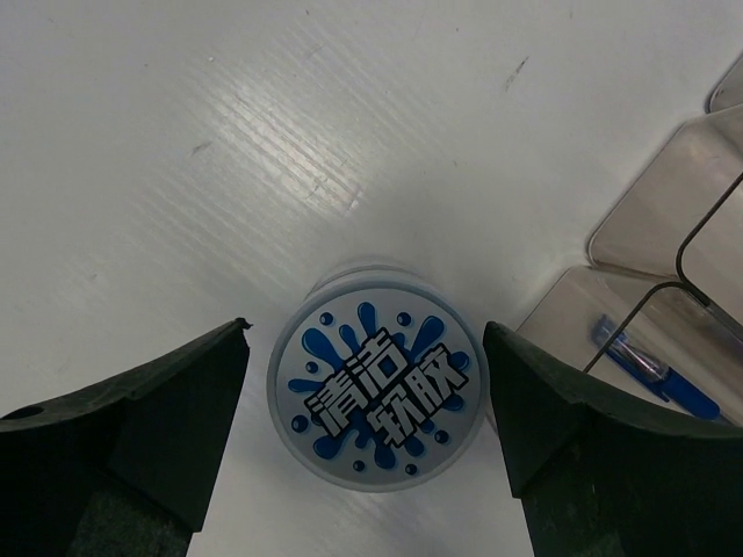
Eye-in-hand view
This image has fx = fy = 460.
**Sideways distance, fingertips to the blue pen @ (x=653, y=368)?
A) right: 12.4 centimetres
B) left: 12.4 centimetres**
A

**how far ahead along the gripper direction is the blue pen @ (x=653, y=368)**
1.5 centimetres.

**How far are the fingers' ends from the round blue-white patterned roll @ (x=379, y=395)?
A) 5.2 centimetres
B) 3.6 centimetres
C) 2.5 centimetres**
C

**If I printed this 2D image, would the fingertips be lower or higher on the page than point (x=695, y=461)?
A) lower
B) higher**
B

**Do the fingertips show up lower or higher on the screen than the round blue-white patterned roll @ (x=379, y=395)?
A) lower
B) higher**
B

